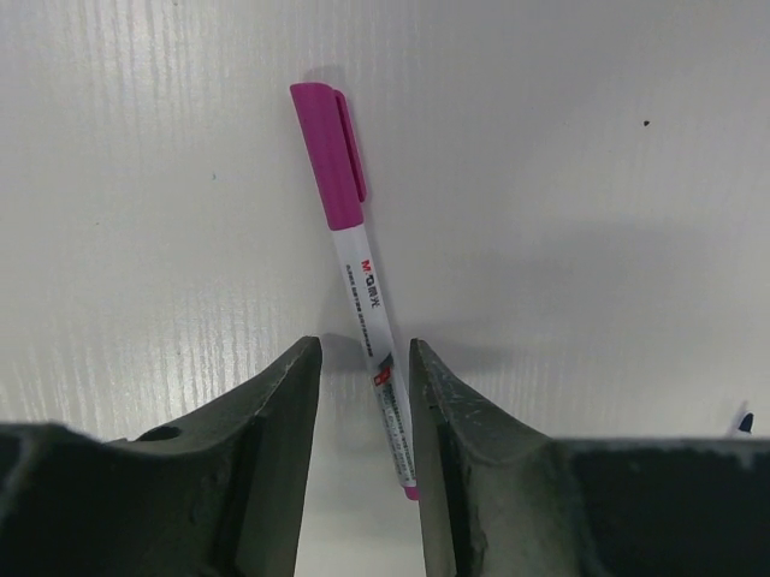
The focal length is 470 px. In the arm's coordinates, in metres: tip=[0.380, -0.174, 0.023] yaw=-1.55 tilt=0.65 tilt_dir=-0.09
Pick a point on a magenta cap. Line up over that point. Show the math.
Magenta cap: at (321, 107)
Going straight down, the gripper lands at: (387, 349)
Gap right in the picture ≈ -0.018 m
Gap up in the picture ≈ 0.072 m
Picture right, in the arm's axes = (cos(yaw), sin(yaw)) = (cos(-1.55), sin(-1.55)) = (0.021, -1.000)
Picture up, in the arm's axes = (-sin(yaw), cos(yaw)) = (1.000, 0.021)
Move = gap right × picture right + gap up × picture up = -0.018 × (0.021, -1.000) + 0.072 × (1.000, 0.021) = (0.072, 0.020) m
Target = tip + move = (0.380, -0.174) + (0.072, 0.020) = (0.452, -0.154) m
Length of the move = √(0.072² + 0.020²) = 0.075 m
Lined up before the move (within 0.02 m)? 0.075 ≥ 0.02, so no
